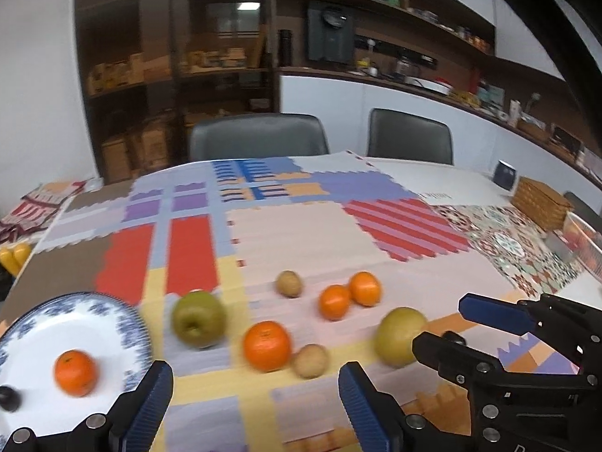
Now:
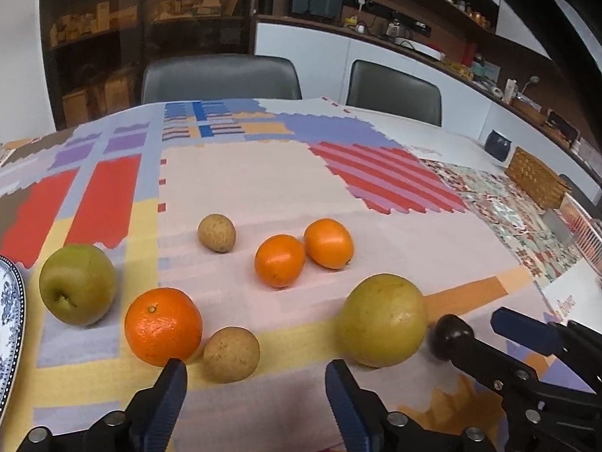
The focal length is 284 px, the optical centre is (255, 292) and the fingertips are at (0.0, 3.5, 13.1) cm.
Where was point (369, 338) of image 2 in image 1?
[392, 348]
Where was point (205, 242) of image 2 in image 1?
[282, 290]
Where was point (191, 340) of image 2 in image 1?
[286, 353]
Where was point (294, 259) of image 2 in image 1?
[344, 301]
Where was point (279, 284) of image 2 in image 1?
[334, 317]
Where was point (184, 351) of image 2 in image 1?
[283, 361]
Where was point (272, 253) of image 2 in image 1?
[329, 297]
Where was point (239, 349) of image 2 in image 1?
[317, 358]
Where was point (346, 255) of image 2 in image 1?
[377, 296]
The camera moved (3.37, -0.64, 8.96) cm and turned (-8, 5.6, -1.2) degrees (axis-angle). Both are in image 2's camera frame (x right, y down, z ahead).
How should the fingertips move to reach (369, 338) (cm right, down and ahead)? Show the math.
Match in image 1: (392, 348)
Lens distortion: too large to triangulate
Depth by eye ~ 12.6 cm
Right of the camera ~ 5.4 cm
Down from the camera ~ 2.2 cm
From the fingertips = (right, down, depth) - fingertips = (5.4, 2.2, 12.6) - (0.0, 3.5, 13.1) = (5.4, -1.3, -0.5) cm
Between the fingers? no
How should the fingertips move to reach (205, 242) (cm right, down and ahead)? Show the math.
Match in image 1: (282, 290)
Lens distortion: small
With the camera's turn undone = (282, 290) rotated by (8, -5.6, 1.2) degrees = (255, 250)
Disparity in x = 255 - 205 = 50 px
Pixels from centre = 255 - 255 = 0 px
Depth = (focal length * move right - pixels from centre * move ahead) / disparity = (284 * 3.37 - 0 * 8.96) / 50 = (957.08 - 0) / 50 = 957.08 / 50 = 19.1 cm
Right of the camera = (x - centre x) * depth / focal length = (205 - 255) * 19.1 / 284 = -3.4 cm
Down from the camera = (y - centre y) * depth / focal length = (242 - 292) * 19.1 / 284 = -3.4 cm
From the fingertips = (right, down, depth) - fingertips = (-3.4, -3.4, 19.1) - (0.0, 3.5, 13.1) = (-3.4, -6.9, 6.0) cm
Between the fingers? no
